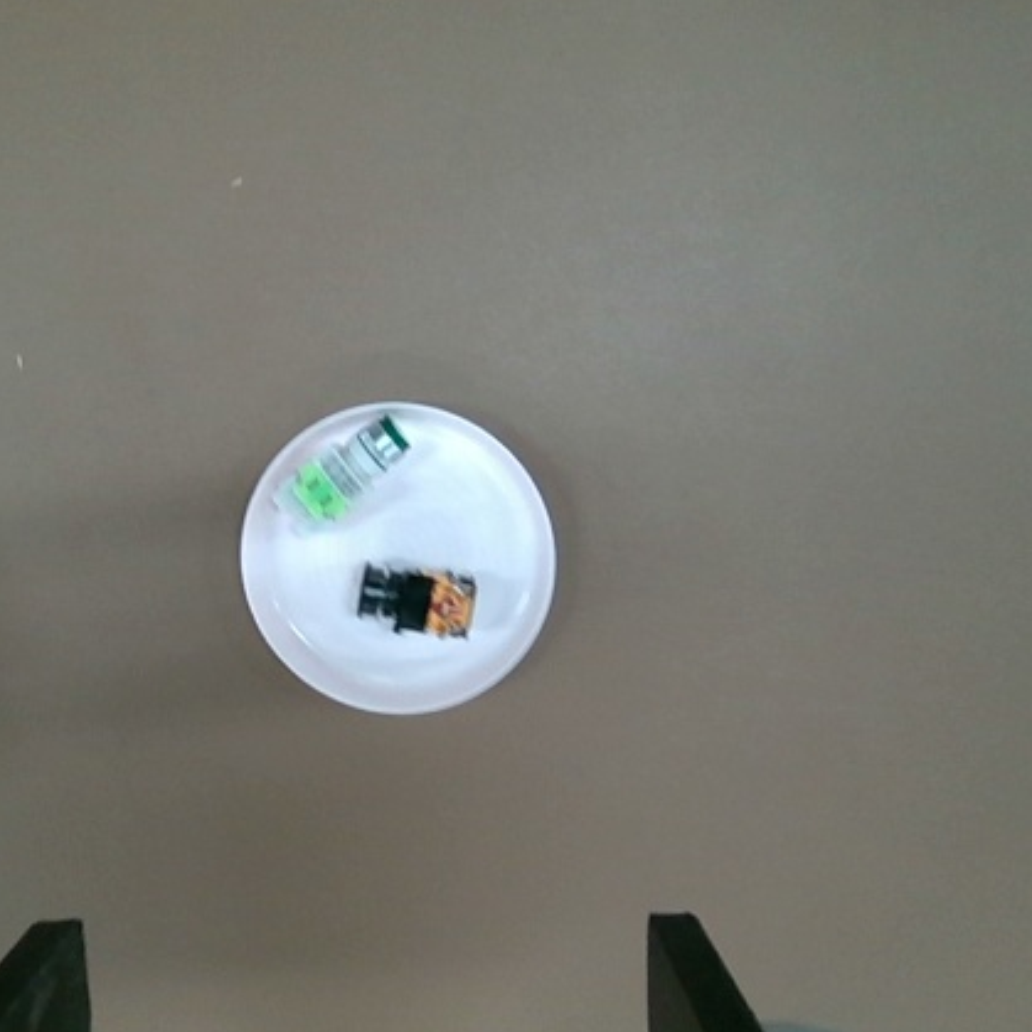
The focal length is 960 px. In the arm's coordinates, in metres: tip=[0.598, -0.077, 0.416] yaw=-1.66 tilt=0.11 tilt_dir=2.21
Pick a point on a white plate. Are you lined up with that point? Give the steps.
White plate: at (459, 508)
Spot straight below the gripper: (463, 553)
Offset right in the image ≈ -0.002 m
Offset up in the image ≈ 0.027 m
Image right, in the arm's axes = (cos(yaw), sin(yaw)) = (cos(-1.66), sin(-1.66)) = (-0.089, -0.996)
Image up, in the arm's axes = (-sin(yaw), cos(yaw)) = (0.996, -0.089)
Move = offset right × image right + offset up × image up = -0.002 × (-0.089, -0.996) + 0.027 × (0.996, -0.089) = (0.027, 0.000) m
New position = tip + move = (0.598, -0.077) + (0.027, 0.000) = (0.625, -0.077) m
Length of the move = √(0.027² + 0.000²) = 0.027 m
Lined up (within 0.02 m)? 0.027 ≥ 0.02, so no
